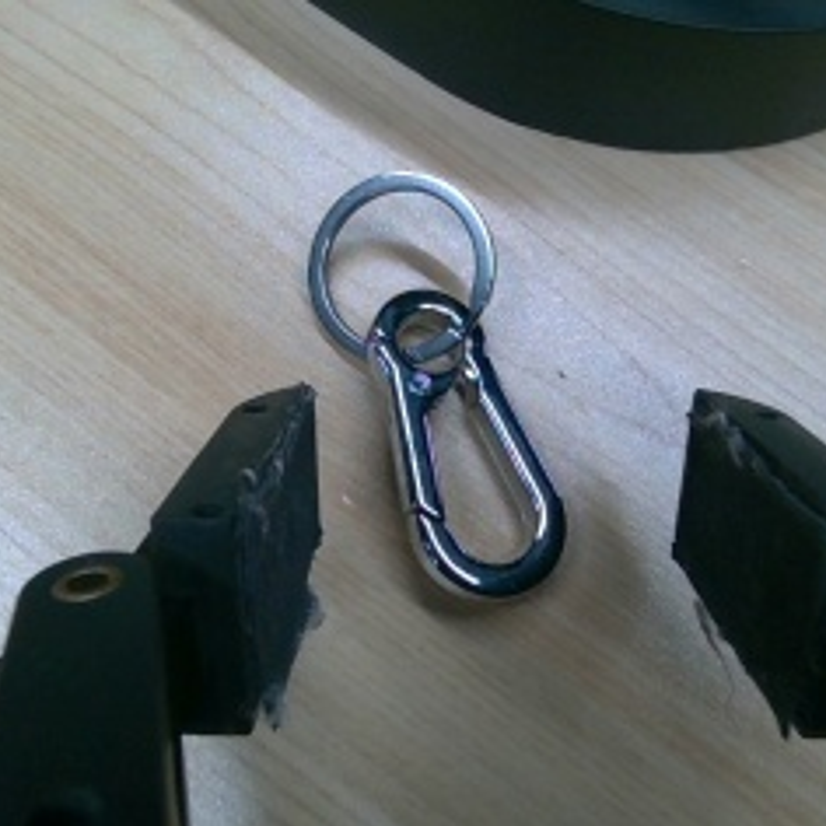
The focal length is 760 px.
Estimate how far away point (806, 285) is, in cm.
13.0
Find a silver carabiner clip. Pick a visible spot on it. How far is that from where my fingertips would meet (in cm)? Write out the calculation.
Where the fingertips would meet: at (500, 464), depth ≈ 11.2 cm
Silver carabiner clip: at (418, 386), depth ≈ 11.4 cm
Forward = object depth − fingertip depth = 11.4 − 11.2 = 0.2 cm
Right of the fingertips ≈ -1.2 cm
Down from the fingertips ≈ -1.1 cm
Straight-line distance = √(forward² + right² + down²) = √(0.2² + (-1.2)² + (-1.1)²) = 1.6 cm
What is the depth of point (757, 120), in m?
0.127
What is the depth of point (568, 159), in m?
0.134
